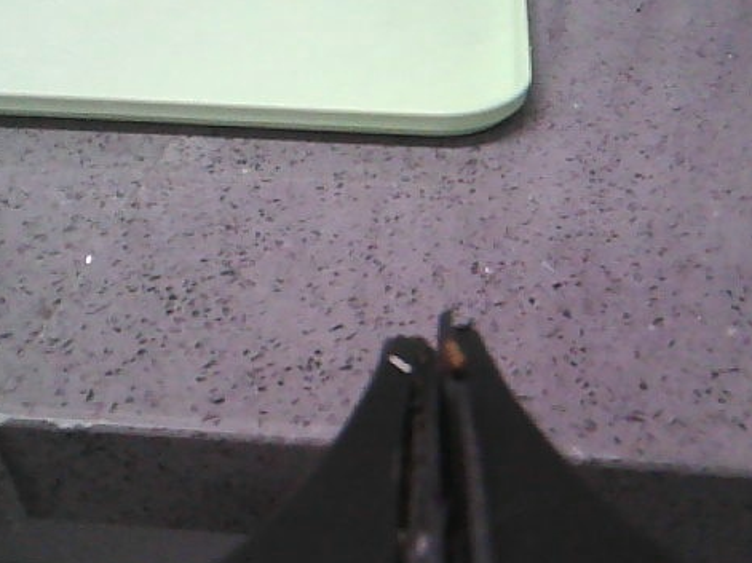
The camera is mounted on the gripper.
- to point at the tray at (203, 8) how must the gripper move in left right and up down
Use centimeters. Answer in a sentence.
- In its own frame, the gripper should go toward the tray at (203, 8) by 11.0cm to the left and 1.4cm up.
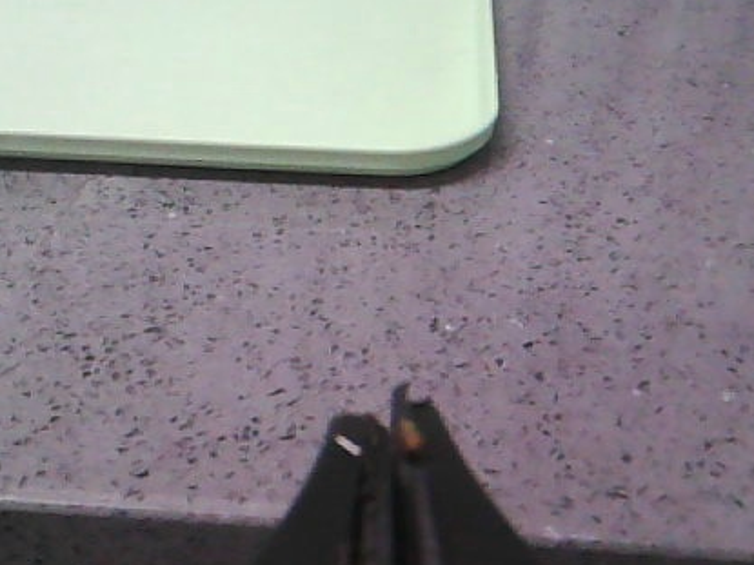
- to point at the plate at (142, 28) how must the gripper move in left right and up down
Use centimeters. Answer in a sentence.
- In its own frame, the gripper should go toward the plate at (142, 28) by 10.3cm to the left and 1.9cm up.
